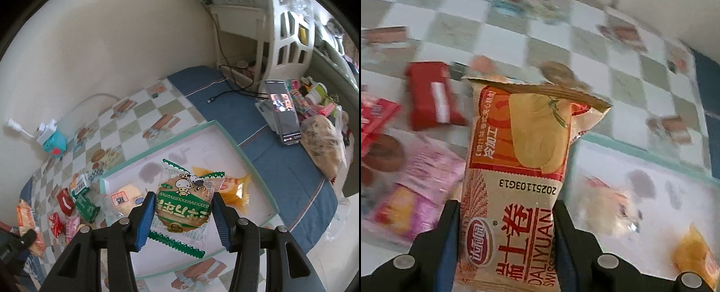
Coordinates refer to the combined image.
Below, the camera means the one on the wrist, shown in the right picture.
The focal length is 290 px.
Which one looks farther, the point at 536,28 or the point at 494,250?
the point at 536,28

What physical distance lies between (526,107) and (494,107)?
0.49 inches

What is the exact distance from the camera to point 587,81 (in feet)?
1.304

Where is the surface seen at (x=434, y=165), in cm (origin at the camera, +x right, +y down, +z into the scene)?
(-9.5, 1.8, 24.6)

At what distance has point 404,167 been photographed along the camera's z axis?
10.46 inches

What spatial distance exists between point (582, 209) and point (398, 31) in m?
0.311

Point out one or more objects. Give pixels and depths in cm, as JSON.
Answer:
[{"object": "orange Swiss-roll packet", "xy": [520, 188], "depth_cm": 10.2}, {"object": "white tray", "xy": [679, 170], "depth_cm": 37.7}, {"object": "red box", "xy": [434, 101], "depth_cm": 27.4}, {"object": "pink packet", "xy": [419, 188], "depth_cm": 23.0}]

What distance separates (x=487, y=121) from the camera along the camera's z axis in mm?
109

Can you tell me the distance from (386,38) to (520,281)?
13.19 inches

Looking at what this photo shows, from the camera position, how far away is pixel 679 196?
0.385m

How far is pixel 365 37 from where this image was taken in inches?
11.66

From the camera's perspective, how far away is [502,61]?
0.356m

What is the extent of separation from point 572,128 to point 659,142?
34.1 cm

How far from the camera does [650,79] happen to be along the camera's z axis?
455 mm

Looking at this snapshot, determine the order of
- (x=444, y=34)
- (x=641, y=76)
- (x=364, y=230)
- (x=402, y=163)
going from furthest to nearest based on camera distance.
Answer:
(x=641, y=76)
(x=444, y=34)
(x=402, y=163)
(x=364, y=230)

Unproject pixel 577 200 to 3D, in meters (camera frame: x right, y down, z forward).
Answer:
(0.038, 0.054, 0.281)

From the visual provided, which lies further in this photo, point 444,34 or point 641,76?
point 641,76

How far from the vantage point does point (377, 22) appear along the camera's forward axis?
31.0cm
